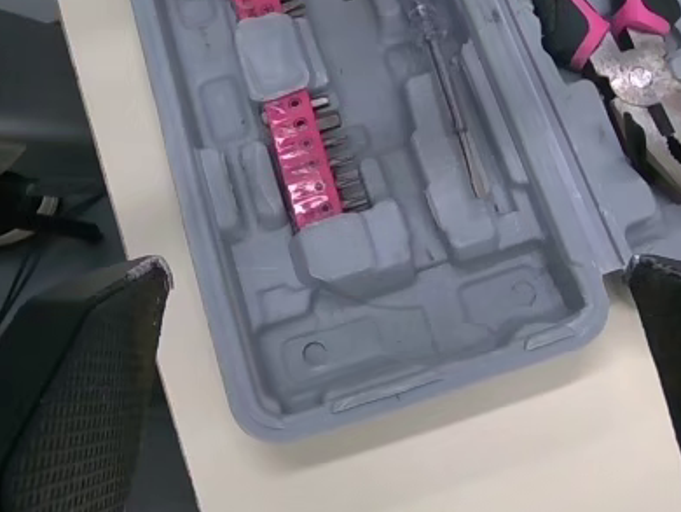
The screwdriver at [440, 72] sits 23.6 cm from the camera.
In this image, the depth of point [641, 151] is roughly 22.3 cm.
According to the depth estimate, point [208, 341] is 23.0 cm from the camera.
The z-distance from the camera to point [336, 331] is 22.3 cm.
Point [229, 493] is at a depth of 21.8 cm.
